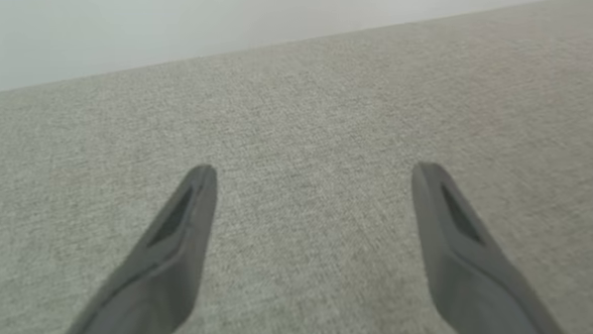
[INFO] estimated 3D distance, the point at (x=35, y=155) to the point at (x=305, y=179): 4 in
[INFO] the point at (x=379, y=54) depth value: 10 in
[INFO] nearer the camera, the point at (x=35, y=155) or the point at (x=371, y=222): the point at (x=371, y=222)
